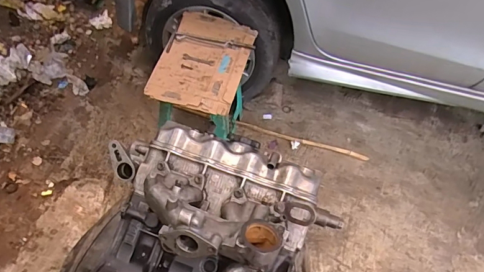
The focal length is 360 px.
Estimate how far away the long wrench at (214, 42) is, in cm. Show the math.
Edge pixels: (174, 37), (255, 47)
Physical span across the view ≈ 28.9 cm
Span in pixels = √((255 - 174)² + (47 - 37)²) = 82 px
Distance = focal length × physical span / span in pixels = 360 × 28.9 / 82 = 126.9 cm
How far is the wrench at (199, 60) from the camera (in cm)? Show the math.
Edge pixels: (182, 56), (216, 62)
Physical span across the view ≈ 12.3 cm
Span in pixels = √((216 - 182)² + (62 - 56)²) = 35 px
Distance = focal length × physical span / span in pixels = 360 × 12.3 / 35 = 126.5 cm
